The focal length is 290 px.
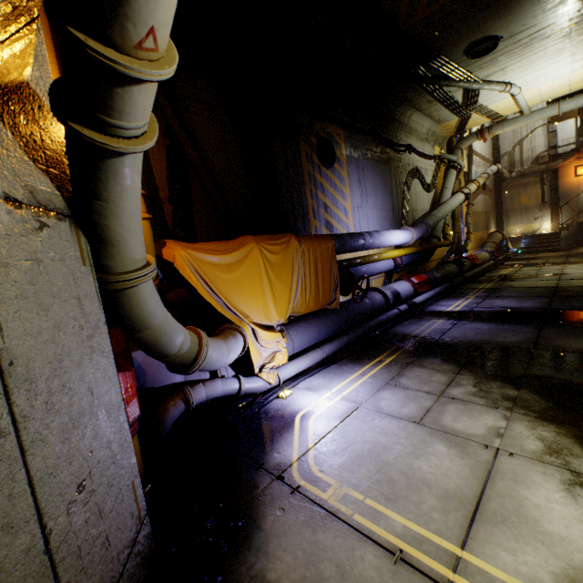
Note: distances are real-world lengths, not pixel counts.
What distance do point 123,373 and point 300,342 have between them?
10.9ft

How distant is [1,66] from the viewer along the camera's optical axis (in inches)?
49.7

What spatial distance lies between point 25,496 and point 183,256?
2.91 meters

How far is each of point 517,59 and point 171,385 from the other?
1328cm

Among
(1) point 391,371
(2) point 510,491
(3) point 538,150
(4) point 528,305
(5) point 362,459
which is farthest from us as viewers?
(3) point 538,150

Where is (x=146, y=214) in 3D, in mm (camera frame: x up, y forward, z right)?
(850, 3219, -1604)

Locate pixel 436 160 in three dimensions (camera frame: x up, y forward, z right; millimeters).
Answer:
(6464, 14414, 7185)

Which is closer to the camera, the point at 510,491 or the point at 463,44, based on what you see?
the point at 510,491

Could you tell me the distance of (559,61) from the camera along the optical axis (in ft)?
31.5

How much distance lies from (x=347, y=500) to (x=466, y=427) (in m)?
1.60

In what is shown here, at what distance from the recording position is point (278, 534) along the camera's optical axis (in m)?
2.21

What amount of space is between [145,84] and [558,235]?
26.6 meters

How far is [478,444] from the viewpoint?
2.84m

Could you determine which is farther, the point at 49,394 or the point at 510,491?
the point at 510,491

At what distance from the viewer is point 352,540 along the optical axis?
208 cm

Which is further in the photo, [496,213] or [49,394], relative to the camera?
[496,213]

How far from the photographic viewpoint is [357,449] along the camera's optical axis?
3.02 m

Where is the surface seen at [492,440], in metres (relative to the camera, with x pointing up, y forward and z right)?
(-1.47, 2.88, 1.99)

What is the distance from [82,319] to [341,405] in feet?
10.5

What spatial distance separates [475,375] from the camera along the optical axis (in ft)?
13.8

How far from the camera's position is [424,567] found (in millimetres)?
1855

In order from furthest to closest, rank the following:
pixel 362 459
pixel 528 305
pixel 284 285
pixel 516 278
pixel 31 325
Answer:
pixel 516 278 > pixel 528 305 > pixel 284 285 > pixel 362 459 > pixel 31 325

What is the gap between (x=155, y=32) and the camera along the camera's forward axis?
3.71ft
